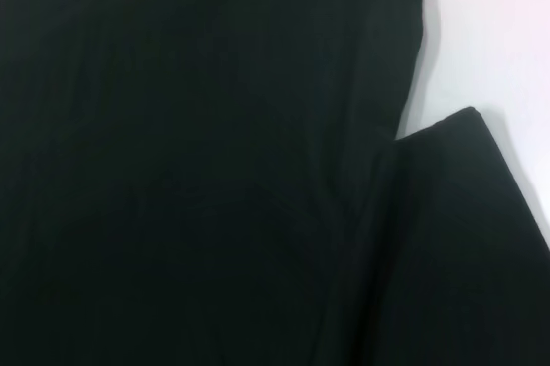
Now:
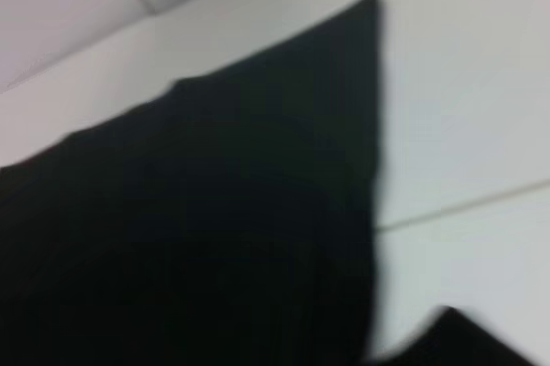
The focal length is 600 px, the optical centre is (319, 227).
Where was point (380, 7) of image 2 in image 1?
out of view
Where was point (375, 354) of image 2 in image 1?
[404, 133]
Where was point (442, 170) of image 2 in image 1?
out of view
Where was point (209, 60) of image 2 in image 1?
out of view
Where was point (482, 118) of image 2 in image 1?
out of view
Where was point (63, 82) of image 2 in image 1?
out of view
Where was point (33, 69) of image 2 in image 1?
out of view
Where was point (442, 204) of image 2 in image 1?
out of view
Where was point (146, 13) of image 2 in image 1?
out of view
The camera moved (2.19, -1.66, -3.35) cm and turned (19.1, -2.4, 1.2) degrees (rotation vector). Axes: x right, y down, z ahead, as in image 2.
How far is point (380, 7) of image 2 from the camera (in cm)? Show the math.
In image 1: out of view, so can't triangulate
Estimated depth ≈ 57.6 cm
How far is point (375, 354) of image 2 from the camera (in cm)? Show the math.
In image 1: (404, 133)
Lens distortion: small
With the camera's turn undone = (404, 133) rotated by (-19.1, 2.4, -1.2) degrees = (430, 333)
Shift in x = 430 - 375 = 55 px
Pixels from centre = 430 - 319 = 111 px
Depth = (focal length * move right - pixels from centre * move ahead) / shift = (600 * 2.19 - 111 * (-3.35)) / 55 = (1314 - (-371.85)) / 55 = 1685.85 / 55 = 30.7 cm
